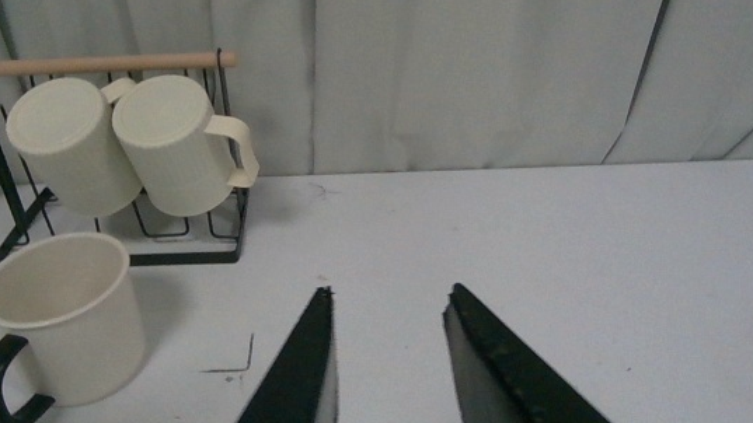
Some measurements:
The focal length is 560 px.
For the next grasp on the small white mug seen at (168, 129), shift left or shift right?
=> Left
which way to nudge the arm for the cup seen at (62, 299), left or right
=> Left
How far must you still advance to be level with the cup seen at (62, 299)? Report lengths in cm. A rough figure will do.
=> 24 centimeters
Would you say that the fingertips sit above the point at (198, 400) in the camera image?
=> Yes
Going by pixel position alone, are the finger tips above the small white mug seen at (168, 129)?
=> No
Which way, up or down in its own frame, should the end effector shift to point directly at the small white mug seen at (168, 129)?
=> Down
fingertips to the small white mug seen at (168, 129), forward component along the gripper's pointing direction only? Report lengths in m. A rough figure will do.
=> 0.30 meters
